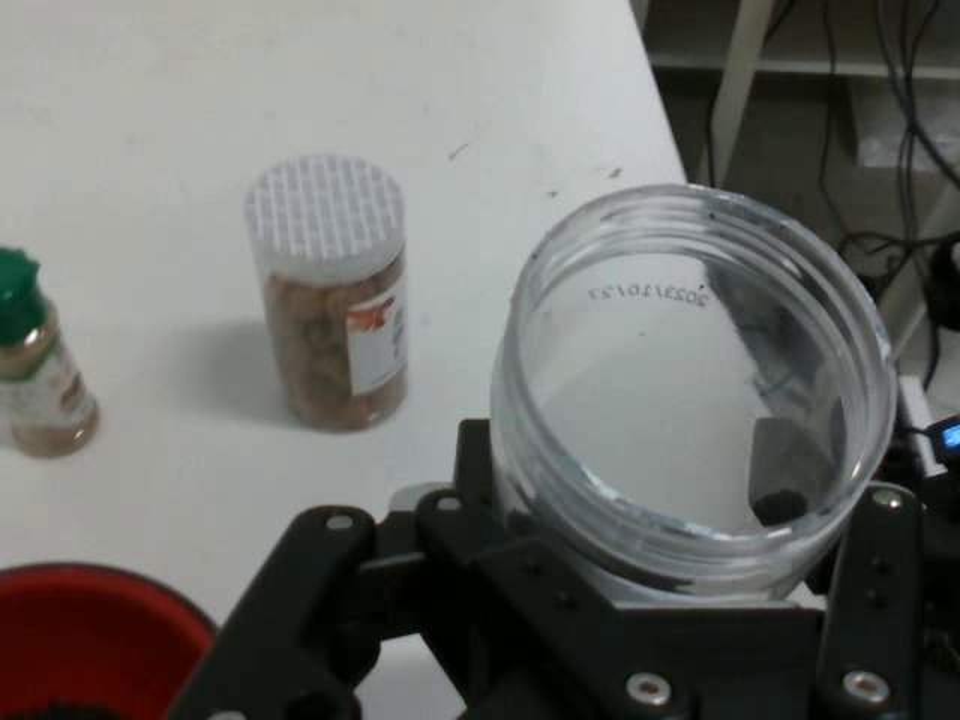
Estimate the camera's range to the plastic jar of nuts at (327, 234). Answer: 14.0 inches
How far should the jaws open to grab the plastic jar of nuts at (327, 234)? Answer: 2.4 inches
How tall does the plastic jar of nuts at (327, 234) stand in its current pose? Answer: 4.7 inches
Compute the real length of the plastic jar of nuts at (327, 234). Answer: 5.1 inches
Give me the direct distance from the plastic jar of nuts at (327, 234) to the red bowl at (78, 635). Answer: 6.8 inches
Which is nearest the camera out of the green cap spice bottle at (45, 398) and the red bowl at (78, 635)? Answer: the red bowl
